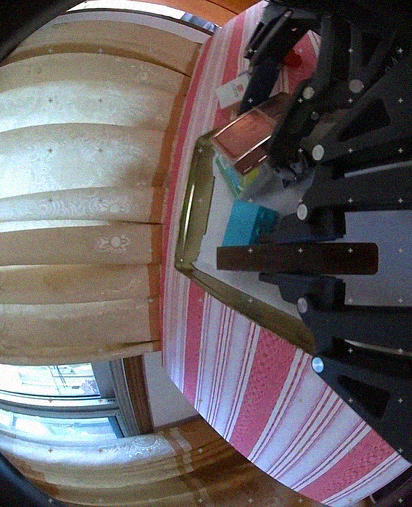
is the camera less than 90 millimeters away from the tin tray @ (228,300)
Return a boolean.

false

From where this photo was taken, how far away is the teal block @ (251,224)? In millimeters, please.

178

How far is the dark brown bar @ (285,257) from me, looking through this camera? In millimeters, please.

98

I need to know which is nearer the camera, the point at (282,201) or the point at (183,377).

point at (282,201)

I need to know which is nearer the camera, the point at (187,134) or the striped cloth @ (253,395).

striped cloth @ (253,395)

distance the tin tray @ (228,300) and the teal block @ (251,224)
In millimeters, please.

76

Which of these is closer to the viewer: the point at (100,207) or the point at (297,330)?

point at (297,330)

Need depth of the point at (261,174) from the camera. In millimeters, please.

176

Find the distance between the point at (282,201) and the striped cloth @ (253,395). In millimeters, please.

242

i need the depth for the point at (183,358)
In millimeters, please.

368

